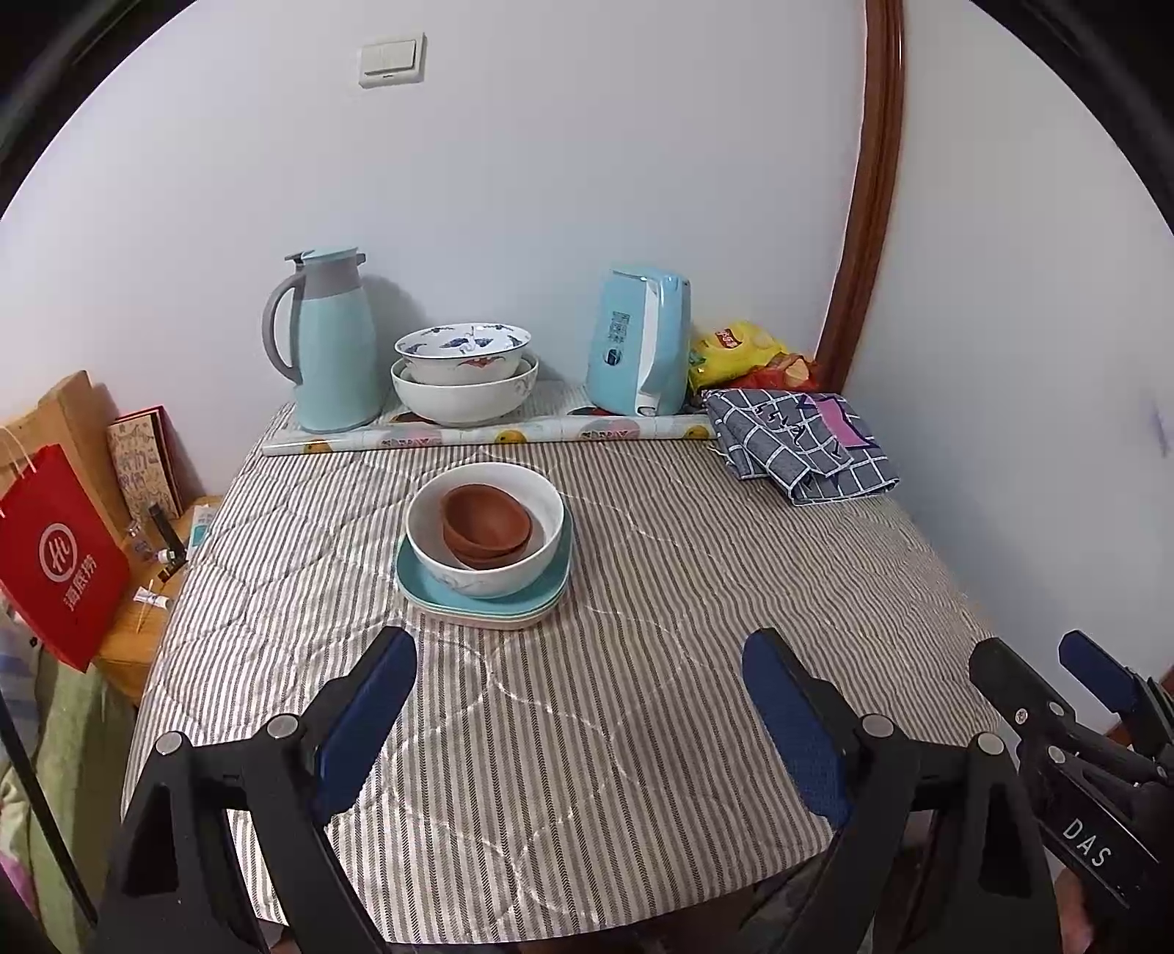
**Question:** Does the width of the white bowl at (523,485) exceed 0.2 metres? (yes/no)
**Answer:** No.

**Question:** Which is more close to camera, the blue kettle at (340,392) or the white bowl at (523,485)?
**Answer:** That's the white bowl.

